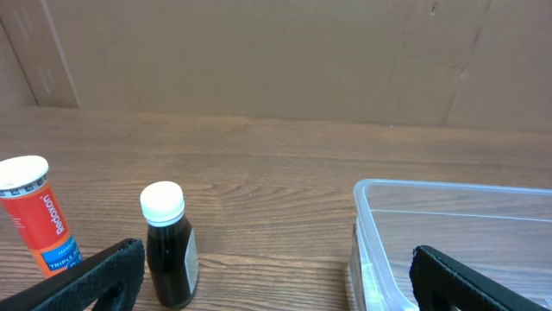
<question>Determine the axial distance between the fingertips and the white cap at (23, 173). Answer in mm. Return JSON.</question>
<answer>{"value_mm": 89}</answer>
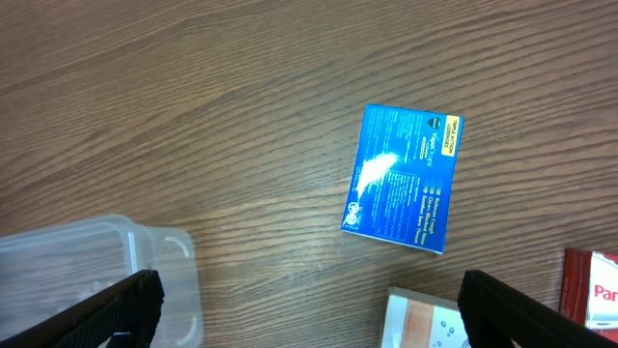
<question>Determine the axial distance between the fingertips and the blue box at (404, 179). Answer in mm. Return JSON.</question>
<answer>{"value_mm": 162}</answer>
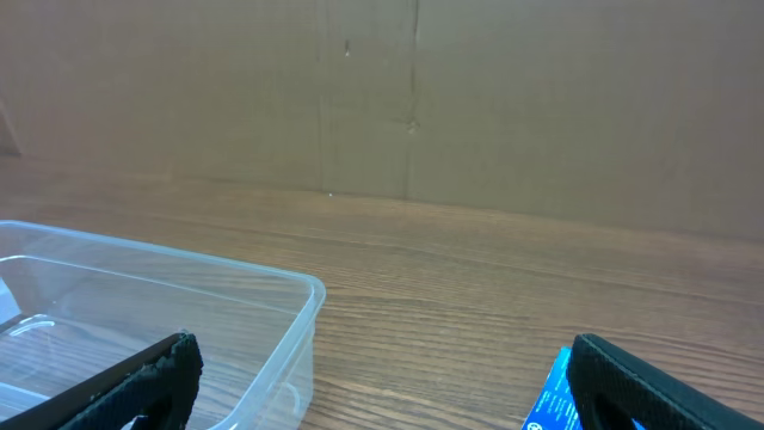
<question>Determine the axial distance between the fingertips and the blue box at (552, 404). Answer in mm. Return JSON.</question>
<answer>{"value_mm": 117}</answer>
